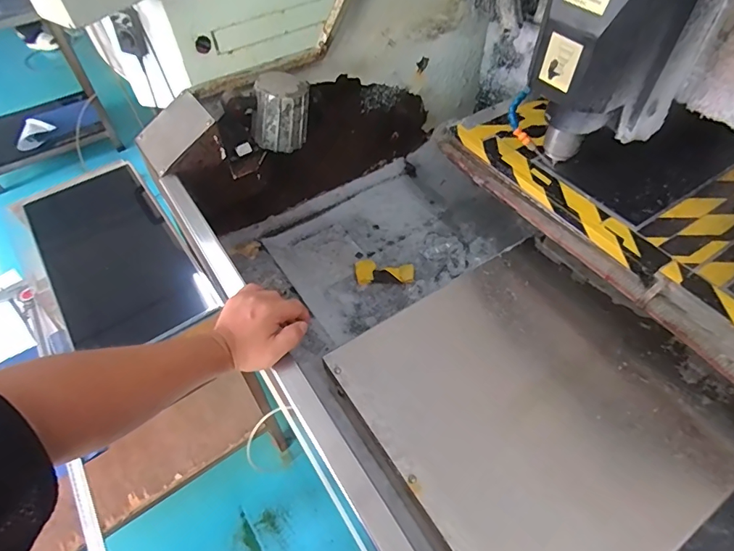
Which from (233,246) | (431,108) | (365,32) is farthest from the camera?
(431,108)

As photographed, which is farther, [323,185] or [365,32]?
[323,185]

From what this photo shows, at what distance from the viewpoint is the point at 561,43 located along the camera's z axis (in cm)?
63.2

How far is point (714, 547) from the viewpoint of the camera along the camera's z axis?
0.68 metres

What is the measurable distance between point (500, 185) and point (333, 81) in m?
0.42

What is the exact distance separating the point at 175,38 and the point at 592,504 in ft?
4.88

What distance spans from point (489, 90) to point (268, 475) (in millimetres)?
1212

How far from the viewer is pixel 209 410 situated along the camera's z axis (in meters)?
1.20

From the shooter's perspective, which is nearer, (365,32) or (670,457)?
(670,457)

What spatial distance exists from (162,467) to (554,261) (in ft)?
3.40

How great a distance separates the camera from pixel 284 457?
4.365ft

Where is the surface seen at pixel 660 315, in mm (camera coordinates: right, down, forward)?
(434, 58, 665)

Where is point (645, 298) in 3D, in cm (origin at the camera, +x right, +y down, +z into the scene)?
(41.8, 3.4, 67.6)

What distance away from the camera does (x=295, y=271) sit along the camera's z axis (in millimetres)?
1028

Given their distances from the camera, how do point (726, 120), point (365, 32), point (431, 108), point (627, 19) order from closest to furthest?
point (627, 19) → point (726, 120) → point (365, 32) → point (431, 108)

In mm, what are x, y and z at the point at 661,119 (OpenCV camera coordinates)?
(476, -252, 725)

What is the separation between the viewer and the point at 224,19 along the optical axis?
131.4 cm

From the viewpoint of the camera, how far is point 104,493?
1.07 m

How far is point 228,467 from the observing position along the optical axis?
4.229ft

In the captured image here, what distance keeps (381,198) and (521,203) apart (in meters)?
0.42

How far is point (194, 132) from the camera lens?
735 mm

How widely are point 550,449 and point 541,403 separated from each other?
6.8 cm

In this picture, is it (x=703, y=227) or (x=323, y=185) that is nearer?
(x=703, y=227)
